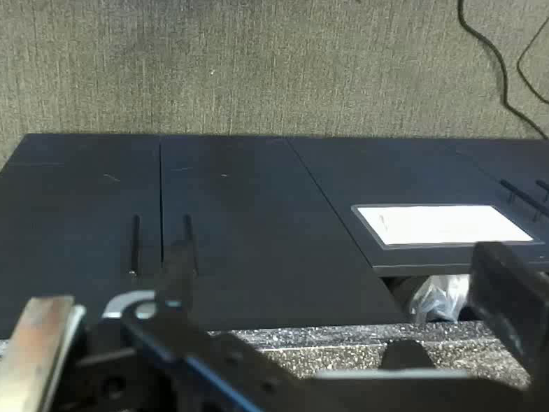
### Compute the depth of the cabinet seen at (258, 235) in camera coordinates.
32.1 inches.

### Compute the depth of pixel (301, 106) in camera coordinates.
52.3 inches.

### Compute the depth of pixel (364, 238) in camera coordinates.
33.2 inches.

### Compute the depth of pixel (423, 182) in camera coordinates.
43.2 inches.

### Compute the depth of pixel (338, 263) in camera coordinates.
30.0 inches.

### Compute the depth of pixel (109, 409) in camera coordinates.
4.5 inches.

